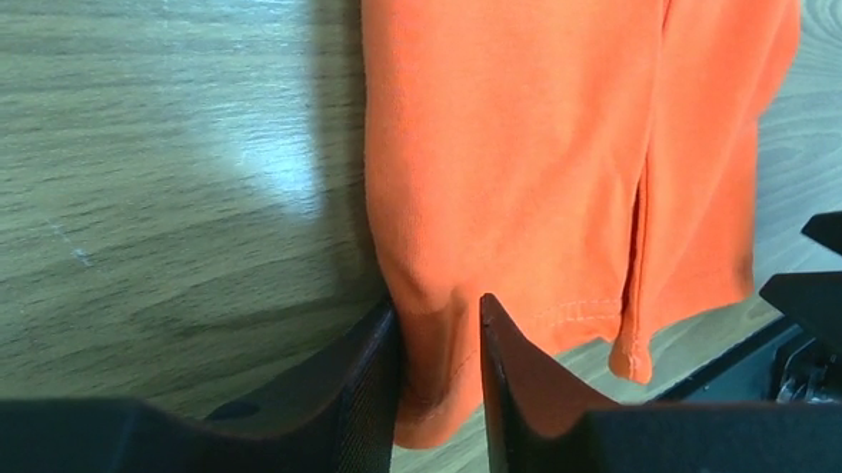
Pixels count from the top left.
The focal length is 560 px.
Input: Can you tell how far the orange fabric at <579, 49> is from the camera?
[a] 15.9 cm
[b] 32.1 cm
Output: a
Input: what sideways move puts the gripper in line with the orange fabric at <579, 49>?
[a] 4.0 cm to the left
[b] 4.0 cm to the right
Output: b
